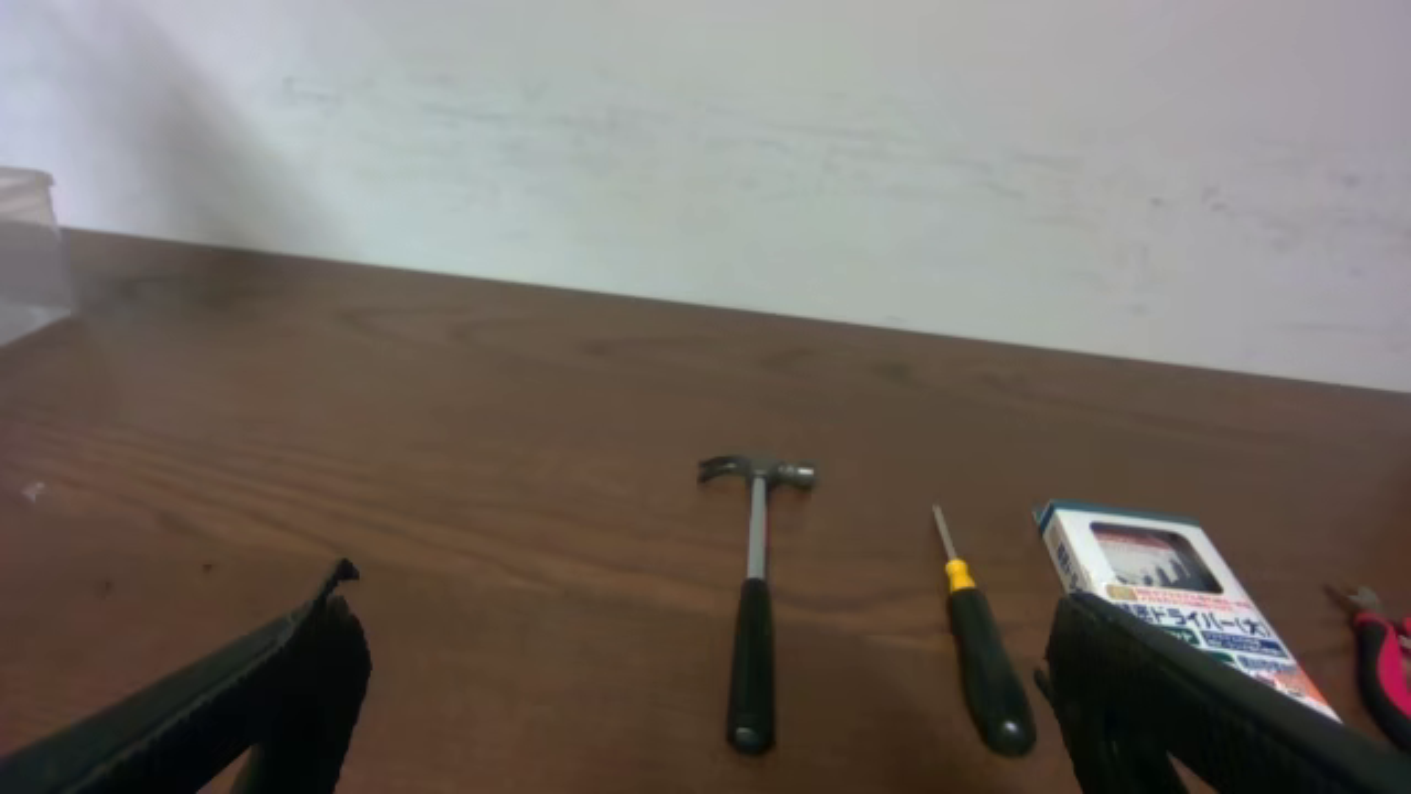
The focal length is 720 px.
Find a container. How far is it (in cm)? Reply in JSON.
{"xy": [36, 294], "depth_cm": 49.2}
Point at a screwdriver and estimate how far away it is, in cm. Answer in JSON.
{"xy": [997, 698], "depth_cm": 28.1}
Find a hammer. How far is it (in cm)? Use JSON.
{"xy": [766, 473], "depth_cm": 40.9}
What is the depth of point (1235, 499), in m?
0.43
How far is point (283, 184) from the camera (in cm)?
61.3
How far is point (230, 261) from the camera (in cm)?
62.9
